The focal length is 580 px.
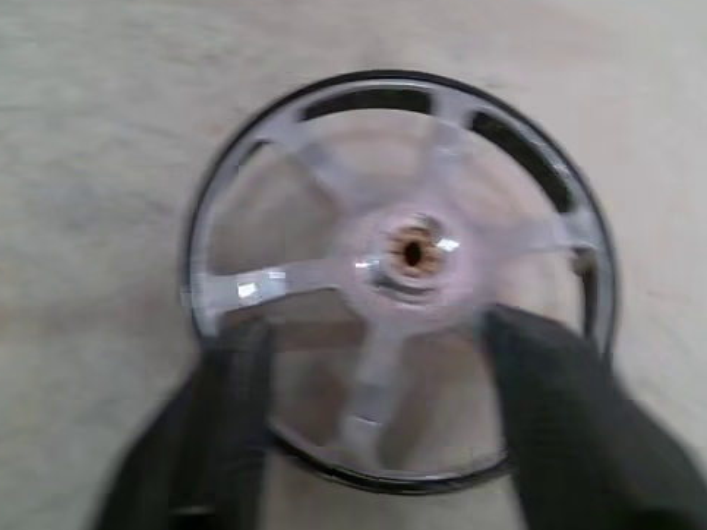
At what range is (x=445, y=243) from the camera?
0.111 meters

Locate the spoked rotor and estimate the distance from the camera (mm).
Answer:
[397, 275], 107 mm

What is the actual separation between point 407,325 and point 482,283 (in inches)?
0.70

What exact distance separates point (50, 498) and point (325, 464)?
0.043 m

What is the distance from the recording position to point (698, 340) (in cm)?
13.5

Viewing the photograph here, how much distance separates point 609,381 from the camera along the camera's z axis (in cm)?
7.7

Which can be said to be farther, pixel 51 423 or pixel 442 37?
pixel 442 37

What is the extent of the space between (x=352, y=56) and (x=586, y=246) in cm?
7.3

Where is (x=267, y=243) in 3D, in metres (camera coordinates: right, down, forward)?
(-0.017, -0.004, 0.115)

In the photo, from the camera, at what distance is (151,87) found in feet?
0.423

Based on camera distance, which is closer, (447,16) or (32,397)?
(32,397)

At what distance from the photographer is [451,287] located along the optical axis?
0.108 m

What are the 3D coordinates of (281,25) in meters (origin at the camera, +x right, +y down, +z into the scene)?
(-0.018, -0.061, 0.149)

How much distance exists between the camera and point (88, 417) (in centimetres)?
9.3

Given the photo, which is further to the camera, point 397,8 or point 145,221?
point 397,8

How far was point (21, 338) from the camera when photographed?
9.7 centimetres

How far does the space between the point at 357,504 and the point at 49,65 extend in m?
0.112

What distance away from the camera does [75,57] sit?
12.8 cm
